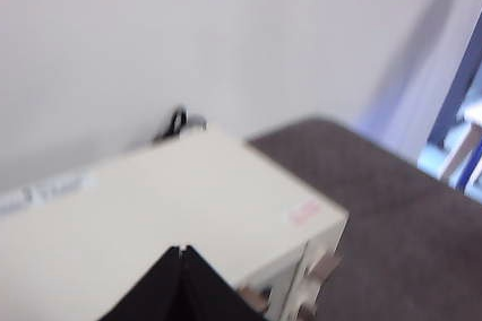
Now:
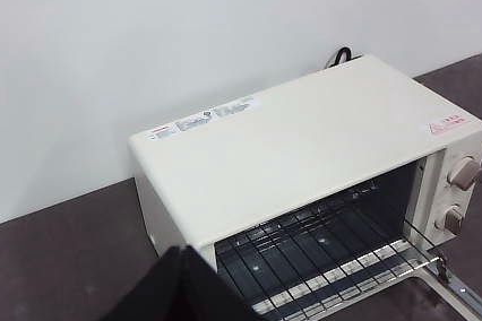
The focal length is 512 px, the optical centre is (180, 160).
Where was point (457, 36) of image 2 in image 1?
[280, 103]
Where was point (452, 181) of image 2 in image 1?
[310, 273]
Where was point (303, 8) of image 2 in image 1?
[139, 65]
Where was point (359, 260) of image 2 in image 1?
out of view
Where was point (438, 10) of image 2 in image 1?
[265, 77]
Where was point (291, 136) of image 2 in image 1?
[138, 228]
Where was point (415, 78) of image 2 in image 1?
[244, 142]
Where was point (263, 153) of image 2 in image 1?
[104, 253]
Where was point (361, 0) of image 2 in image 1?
[197, 62]
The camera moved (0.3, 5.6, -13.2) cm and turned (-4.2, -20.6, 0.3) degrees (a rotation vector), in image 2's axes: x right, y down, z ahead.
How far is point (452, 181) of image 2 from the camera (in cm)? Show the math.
In image 1: (310, 273)
Lens distortion: small
Corrected for the turn = (310, 273) rotated by (4.2, 20.6, -0.3) degrees = (533, 249)
Shift in x = 533 − 452 = 81 px
Pixels from centre = 533 − 180 = 353 px
Depth = (focal length × move right − pixels from centre × move ahead) / shift = (512 × 0.3 − 353 × (-13.2)) / 81 = (153.6 − (-4659.6)) / 81 = 4813.2 / 81 = 59.4 cm
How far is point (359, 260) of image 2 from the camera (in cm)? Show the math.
In image 1: out of view, so can't triangulate
Depth ≈ 64.4 cm
